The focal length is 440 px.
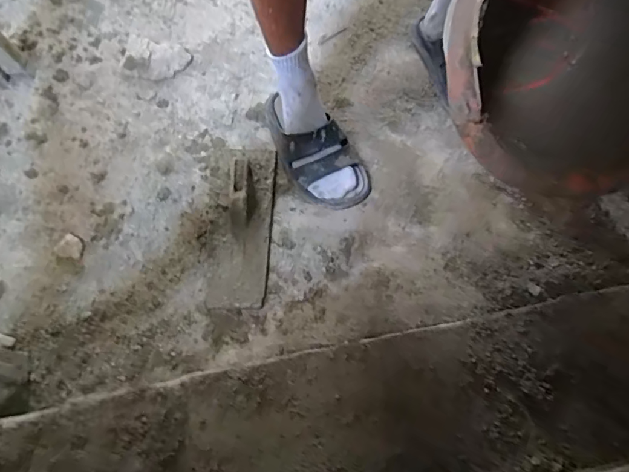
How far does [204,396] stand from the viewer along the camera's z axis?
1.643 ft

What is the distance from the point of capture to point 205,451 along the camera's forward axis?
1.564 feet

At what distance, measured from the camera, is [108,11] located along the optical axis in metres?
0.921

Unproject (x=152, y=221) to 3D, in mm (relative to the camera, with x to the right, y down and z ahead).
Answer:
(-267, -24, 713)

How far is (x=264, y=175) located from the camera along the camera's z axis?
75.9 centimetres

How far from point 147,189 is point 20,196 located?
20.3 centimetres

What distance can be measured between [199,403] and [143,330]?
184mm

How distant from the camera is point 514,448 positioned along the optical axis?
1.667 ft

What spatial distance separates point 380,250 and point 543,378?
0.282 m

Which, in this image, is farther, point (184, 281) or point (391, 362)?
point (184, 281)

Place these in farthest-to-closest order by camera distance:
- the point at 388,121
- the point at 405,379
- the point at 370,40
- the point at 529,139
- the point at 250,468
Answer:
the point at 370,40 → the point at 388,121 → the point at 529,139 → the point at 405,379 → the point at 250,468

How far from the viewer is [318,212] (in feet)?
2.452

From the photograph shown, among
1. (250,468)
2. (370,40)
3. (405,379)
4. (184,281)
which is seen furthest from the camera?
(370,40)

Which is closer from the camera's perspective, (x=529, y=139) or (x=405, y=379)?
(x=405, y=379)

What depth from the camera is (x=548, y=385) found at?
0.534 meters

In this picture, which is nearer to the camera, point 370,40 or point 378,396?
point 378,396

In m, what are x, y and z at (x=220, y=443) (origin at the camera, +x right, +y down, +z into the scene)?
(-0.104, 0.229, 0.482)

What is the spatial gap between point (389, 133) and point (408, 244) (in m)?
0.222

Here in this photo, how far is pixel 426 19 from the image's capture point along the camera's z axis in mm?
871

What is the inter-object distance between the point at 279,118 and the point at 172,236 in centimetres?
28.4

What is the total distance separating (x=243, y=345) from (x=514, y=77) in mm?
520

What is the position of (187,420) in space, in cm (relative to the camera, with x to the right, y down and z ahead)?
(-14.3, 20.6, 48.7)

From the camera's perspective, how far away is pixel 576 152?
56.1cm
